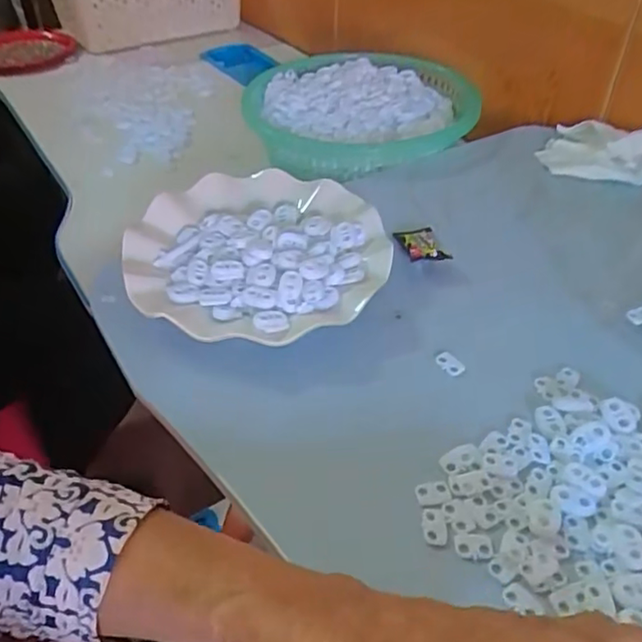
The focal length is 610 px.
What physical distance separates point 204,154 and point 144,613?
561mm

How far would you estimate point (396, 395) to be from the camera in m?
0.376

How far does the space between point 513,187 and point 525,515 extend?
0.320 meters

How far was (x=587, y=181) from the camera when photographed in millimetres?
552

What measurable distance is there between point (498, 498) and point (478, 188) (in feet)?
1.010

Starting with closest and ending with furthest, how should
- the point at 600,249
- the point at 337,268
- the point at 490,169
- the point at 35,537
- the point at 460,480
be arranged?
the point at 35,537 < the point at 460,480 < the point at 337,268 < the point at 600,249 < the point at 490,169

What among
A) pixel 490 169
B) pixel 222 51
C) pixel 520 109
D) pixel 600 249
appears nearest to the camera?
pixel 600 249

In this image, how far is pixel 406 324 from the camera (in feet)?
1.361

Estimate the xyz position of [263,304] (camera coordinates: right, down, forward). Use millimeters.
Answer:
(-37, -10, 396)

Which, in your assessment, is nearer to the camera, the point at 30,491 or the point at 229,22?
the point at 30,491

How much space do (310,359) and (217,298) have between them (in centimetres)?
7.8

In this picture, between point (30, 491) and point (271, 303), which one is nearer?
point (30, 491)

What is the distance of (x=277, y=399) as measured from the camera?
1.226ft

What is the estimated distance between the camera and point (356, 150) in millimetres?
560

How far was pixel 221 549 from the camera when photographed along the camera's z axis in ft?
0.847

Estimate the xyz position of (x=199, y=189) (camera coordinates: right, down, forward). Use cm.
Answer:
(-9.7, -10.6, 49.3)

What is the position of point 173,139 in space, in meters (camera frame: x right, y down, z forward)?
(-0.186, -0.230, 0.775)

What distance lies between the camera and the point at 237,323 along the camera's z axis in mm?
384

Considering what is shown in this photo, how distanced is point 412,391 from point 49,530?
0.213 meters

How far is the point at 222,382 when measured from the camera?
38.1cm

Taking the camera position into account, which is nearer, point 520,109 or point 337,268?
point 337,268

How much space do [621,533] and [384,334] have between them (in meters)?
0.172

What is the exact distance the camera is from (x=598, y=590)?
11.24 inches
